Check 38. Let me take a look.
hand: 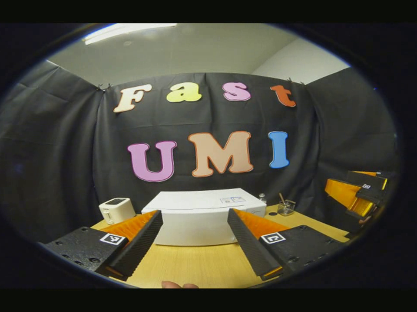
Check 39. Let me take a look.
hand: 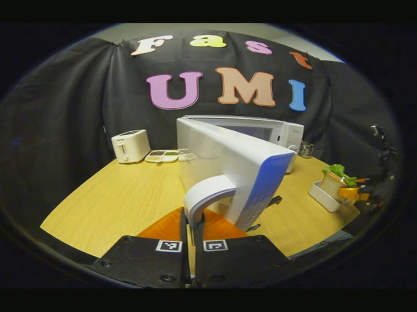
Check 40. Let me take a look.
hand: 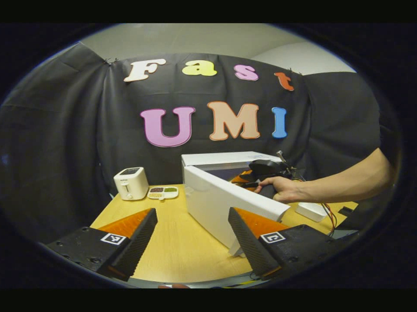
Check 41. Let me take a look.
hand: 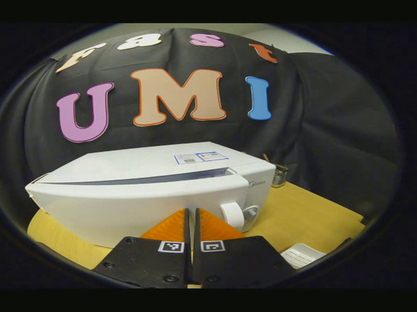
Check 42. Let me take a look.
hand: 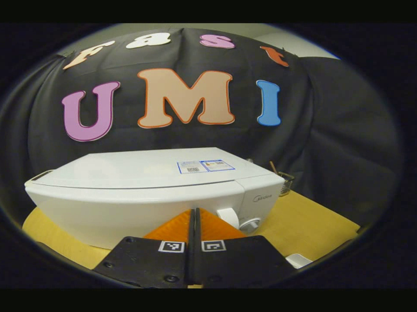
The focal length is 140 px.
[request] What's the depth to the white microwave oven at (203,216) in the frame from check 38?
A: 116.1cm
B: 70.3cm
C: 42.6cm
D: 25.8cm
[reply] C
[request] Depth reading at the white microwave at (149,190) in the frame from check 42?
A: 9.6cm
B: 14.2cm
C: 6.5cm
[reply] B
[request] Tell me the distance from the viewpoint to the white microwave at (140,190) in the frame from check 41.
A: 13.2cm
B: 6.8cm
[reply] A
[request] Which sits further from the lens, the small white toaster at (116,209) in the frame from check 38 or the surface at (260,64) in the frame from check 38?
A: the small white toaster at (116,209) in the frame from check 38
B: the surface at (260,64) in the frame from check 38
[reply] B
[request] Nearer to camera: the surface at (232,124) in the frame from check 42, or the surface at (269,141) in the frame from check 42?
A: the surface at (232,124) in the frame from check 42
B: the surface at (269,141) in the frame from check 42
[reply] A
